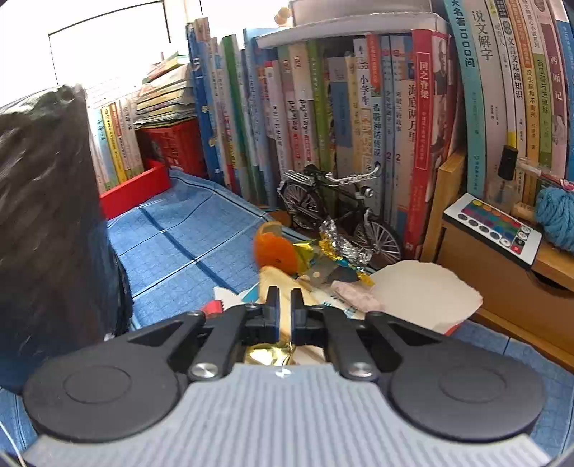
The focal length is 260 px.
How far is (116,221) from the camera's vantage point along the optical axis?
413 millimetres

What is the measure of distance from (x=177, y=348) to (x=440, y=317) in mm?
181

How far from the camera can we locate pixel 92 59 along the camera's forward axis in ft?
1.578

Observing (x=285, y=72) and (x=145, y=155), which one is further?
(x=145, y=155)

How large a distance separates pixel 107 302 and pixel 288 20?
1.202ft

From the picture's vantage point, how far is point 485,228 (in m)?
0.158

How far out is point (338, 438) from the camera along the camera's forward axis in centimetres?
3.7

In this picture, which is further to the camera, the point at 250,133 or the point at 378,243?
the point at 250,133

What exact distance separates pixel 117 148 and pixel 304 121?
436mm

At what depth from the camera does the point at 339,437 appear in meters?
0.037

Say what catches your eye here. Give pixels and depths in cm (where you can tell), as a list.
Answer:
- pink tissue (353, 293): 21.8 cm
- blue mat (187, 244): 34.2 cm
- remote (495, 230): 15.4 cm
- wooden box (502, 287): 16.7 cm
- model bicycle (337, 212)
- white paper plate (423, 291)

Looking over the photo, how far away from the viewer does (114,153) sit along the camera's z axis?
18.90 inches

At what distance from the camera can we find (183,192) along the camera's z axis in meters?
0.442

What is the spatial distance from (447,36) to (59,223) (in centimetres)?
29.2

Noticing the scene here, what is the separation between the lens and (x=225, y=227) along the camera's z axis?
36.1 centimetres

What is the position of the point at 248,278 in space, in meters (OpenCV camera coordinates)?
(-0.039, 0.054, 0.281)

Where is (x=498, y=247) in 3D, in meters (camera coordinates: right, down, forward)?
(0.151, 0.014, 0.143)

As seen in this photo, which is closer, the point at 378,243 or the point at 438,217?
the point at 438,217
